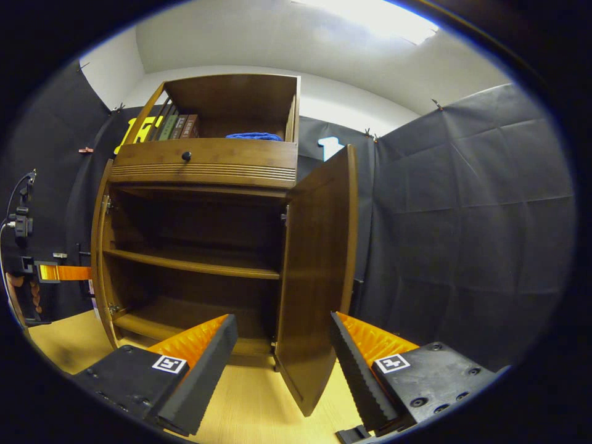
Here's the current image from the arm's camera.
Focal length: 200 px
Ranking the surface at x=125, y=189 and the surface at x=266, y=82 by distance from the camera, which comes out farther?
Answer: surface at x=266, y=82
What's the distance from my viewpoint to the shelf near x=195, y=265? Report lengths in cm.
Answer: 45.2
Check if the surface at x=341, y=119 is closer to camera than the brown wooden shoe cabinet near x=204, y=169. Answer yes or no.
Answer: No
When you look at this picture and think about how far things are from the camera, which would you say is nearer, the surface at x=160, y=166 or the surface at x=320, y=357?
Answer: surface at x=320, y=357
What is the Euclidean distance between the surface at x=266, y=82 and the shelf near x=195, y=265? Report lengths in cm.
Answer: 79.7
